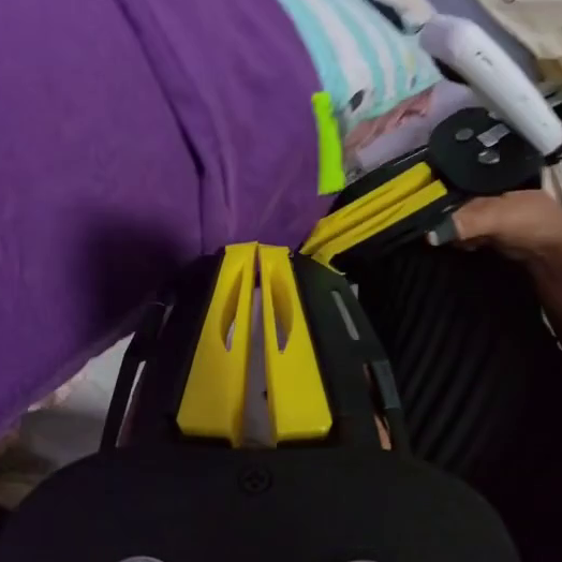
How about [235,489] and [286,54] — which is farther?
[286,54]

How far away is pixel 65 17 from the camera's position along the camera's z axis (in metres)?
0.08

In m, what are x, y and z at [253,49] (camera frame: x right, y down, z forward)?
(-0.016, -0.147, 0.156)

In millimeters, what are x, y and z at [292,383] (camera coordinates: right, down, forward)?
(3, 26, 75)

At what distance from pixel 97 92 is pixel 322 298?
129mm

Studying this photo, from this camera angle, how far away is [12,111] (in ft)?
0.25

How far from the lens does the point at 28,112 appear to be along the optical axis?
81 mm

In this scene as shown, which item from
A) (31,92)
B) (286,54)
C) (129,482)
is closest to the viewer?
(129,482)

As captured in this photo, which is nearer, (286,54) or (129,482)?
(129,482)

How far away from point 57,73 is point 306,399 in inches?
6.06

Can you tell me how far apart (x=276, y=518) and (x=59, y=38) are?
0.18 meters

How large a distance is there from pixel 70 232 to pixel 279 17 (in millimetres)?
214

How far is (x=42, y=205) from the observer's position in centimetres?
9.4

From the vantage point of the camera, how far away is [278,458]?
54 millimetres

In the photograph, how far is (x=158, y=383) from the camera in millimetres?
71

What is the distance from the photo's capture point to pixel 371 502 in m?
0.05

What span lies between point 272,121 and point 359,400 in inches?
6.50

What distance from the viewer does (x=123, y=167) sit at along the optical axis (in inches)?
4.53

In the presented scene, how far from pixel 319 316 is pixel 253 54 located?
0.556 feet

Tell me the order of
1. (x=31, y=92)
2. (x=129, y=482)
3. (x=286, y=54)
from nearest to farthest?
1. (x=129, y=482)
2. (x=31, y=92)
3. (x=286, y=54)

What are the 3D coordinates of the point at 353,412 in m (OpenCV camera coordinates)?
(0.018, 0.032, 0.069)

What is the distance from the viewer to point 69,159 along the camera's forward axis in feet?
0.32

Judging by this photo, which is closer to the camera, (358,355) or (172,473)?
(172,473)
